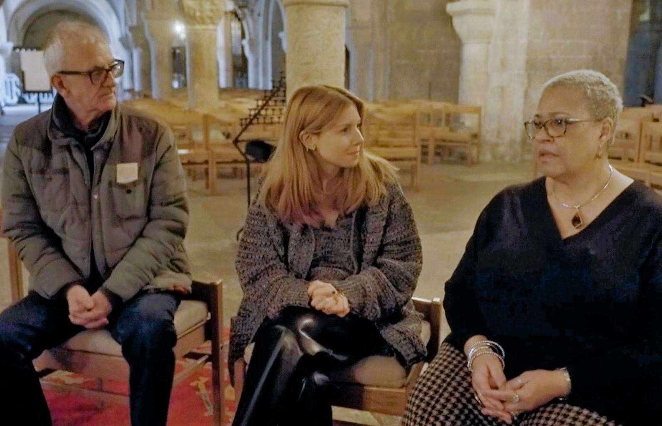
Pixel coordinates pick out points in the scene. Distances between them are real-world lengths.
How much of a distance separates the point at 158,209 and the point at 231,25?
2306 centimetres

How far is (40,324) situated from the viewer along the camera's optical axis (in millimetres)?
2006

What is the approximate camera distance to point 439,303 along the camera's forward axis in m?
2.14

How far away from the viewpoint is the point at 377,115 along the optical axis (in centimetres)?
770

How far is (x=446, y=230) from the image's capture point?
5418mm

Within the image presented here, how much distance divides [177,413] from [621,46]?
371 inches

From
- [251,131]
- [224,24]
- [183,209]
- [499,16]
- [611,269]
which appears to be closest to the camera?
[611,269]

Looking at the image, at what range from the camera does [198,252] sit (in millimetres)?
4773

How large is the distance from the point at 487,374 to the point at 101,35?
151cm

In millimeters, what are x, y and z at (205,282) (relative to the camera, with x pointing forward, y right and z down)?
(2275, -408, 226)

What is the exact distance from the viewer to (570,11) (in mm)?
9617

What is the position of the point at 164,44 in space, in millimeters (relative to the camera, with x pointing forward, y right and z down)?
(14445, -3430, -3481)

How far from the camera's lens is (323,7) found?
18.7 feet

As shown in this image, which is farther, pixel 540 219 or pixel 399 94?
pixel 399 94

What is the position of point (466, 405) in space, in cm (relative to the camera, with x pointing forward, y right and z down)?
(169, 33, 47)

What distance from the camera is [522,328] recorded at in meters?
1.72

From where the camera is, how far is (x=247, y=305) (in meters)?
2.05

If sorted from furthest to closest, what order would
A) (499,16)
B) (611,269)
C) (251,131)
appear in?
(499,16) → (251,131) → (611,269)

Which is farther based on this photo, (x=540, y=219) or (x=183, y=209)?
(x=183, y=209)

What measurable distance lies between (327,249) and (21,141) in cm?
100

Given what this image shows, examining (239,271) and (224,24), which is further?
(224,24)

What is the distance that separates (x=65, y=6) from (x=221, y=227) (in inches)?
1185

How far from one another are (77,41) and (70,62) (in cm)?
7
